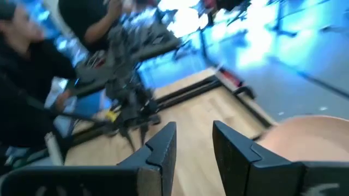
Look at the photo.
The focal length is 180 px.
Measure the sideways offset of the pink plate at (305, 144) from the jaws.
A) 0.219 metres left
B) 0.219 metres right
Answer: B
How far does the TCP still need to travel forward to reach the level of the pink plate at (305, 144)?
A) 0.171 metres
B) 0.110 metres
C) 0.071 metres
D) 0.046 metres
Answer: A
